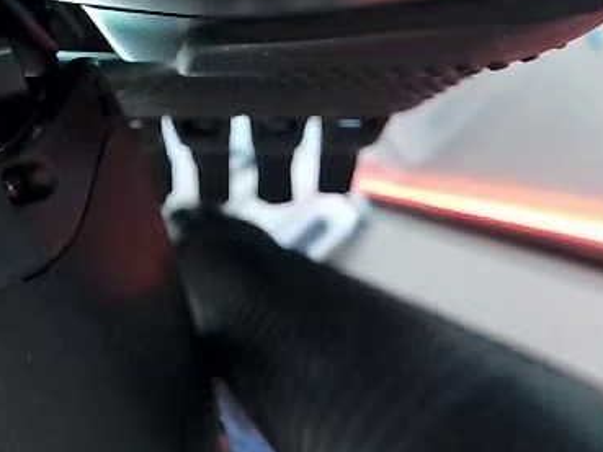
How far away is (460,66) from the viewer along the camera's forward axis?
0.07 m

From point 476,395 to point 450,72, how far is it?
0.06 metres

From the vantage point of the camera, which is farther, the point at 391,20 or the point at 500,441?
the point at 500,441

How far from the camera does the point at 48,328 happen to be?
0.06 m

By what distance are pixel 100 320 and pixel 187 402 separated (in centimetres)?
2.2

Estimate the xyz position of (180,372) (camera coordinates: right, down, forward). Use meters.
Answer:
(-0.019, 0.023, 0.074)

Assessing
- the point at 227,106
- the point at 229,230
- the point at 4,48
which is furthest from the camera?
the point at 229,230

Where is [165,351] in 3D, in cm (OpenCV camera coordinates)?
(-2.0, 1.9, 7.1)

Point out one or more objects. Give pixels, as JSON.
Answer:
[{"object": "grip", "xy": [442, 426]}]

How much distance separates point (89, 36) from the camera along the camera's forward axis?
61 mm

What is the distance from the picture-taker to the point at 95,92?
0.06 m

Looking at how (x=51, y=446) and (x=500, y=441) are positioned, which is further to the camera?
(x=500, y=441)

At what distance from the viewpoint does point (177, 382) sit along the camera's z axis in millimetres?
73

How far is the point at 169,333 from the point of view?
72mm

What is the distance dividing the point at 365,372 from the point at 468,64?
5.8 centimetres

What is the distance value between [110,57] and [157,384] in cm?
4.8

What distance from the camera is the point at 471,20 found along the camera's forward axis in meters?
0.06

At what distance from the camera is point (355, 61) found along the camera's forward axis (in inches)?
2.70
